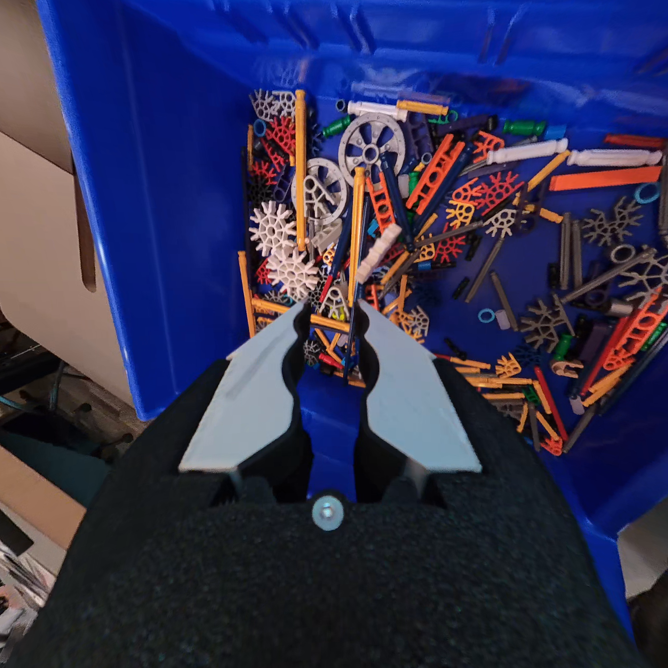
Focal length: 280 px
[request] How far into the scene is the blue bin at (x=181, y=216), counting from the camera in cm? Leave out the unit.
[reply] 15.9
[request] I need to know which of the spot at (x=95, y=127) and the spot at (x=634, y=550) is farther from the camera.
[reply] spot at (x=634, y=550)
[request] Do you think the spot at (x=316, y=40) or the spot at (x=476, y=12) is closer to the camera?
[reply] spot at (x=476, y=12)
[request] What's the distance from my viewpoint to the spot at (x=497, y=484) in cm? Leave out the unit.
[reply] 5.9
[request] Distance of the spot at (x=410, y=481) from camera < 10 centimetres?
[reply] Yes
[request] Give me the depth of the spot at (x=153, y=170). Use cm. Leave out the unit.
[reply] 13.7
[request] Can you measure the blue bin at (x=181, y=216) to the spot at (x=410, y=481) in cm? Leave out the unit.
[reply] 17.3
